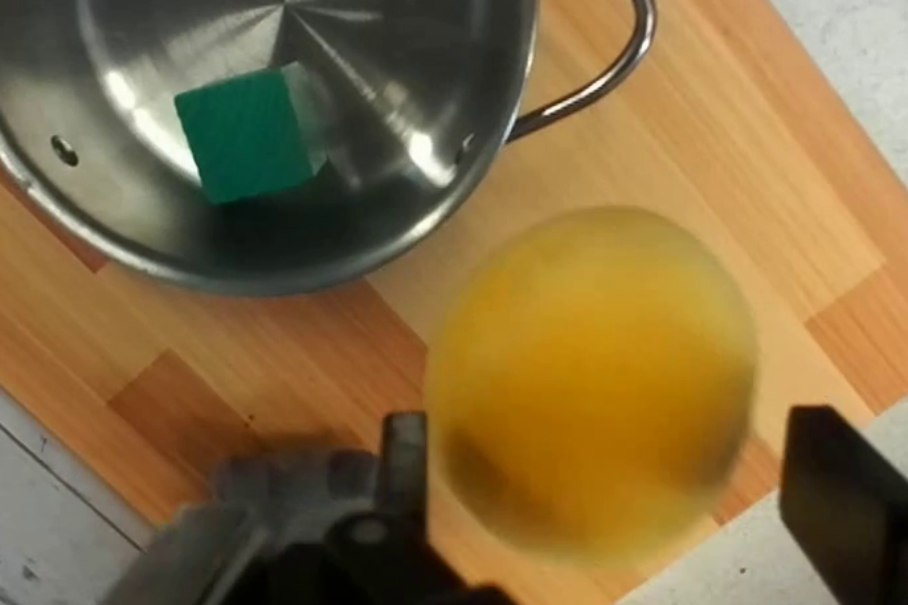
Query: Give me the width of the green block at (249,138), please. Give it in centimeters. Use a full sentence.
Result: The span of the green block at (249,138) from edge to edge is 3.1 cm.
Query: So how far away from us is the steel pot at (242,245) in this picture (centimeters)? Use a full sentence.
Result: The distance from the camera to the steel pot at (242,245) is 25.4 cm.
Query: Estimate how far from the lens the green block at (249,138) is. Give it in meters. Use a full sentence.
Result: The camera sees the green block at (249,138) at a depth of 0.254 m.
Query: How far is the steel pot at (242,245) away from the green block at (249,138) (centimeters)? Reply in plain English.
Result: Straight-line distance, the steel pot at (242,245) to the green block at (249,138): 2.8 cm.
